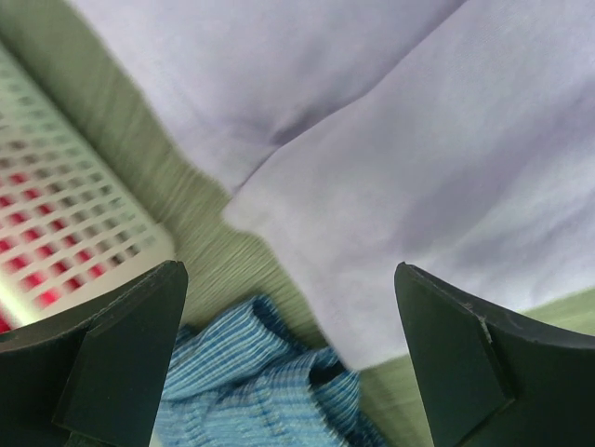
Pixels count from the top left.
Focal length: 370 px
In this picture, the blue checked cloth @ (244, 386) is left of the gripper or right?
left
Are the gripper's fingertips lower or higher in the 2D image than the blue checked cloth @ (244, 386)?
higher
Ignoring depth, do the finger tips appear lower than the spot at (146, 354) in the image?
no
